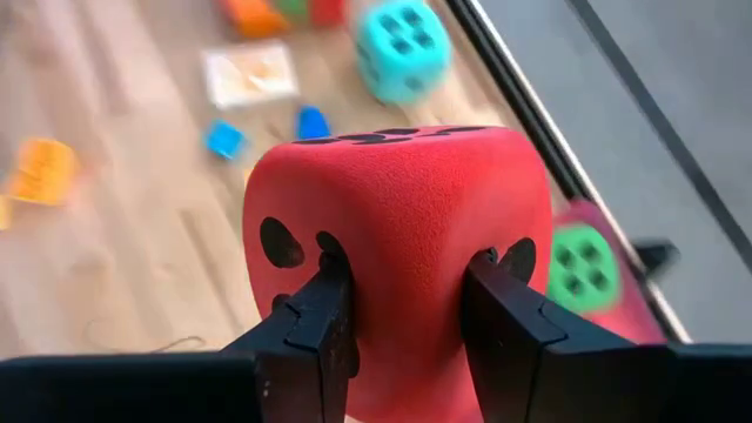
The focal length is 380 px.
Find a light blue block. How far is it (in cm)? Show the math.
Location: (403, 37)
Edge pixels: (358, 51), (450, 51)
Apparent span = 450 - 358 = 92 px
Physical span ≈ 10.0 cm
Depth = focal length * physical span / apparent span = 380 * 10.0 / 92 = 41.3 cm
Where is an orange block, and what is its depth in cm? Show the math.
Location: (42, 176)
Edge pixels: (34, 203), (53, 140)
Apparent span = sqrt((53 - 34)^2 + (203 - 140)^2) = 66 px
Physical span ≈ 6.6 cm
Depth = focal length * physical span / apparent span = 380 * 6.6 / 66 = 38.0 cm
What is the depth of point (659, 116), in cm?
154.6
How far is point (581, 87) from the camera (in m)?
1.54
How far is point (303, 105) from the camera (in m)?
0.45
